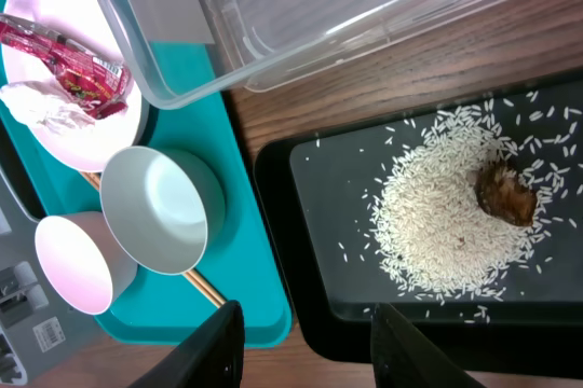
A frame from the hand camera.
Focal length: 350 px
Input: To put the black tray located at column 581, row 317 where the teal tray located at column 161, row 308 is, should it go right or left in the photo?
Output: left
Input: In camera depth, does carrying the teal tray located at column 161, row 308 to the black tray located at column 581, row 317 take it farther from the lens or closer to the lens?
Output: closer
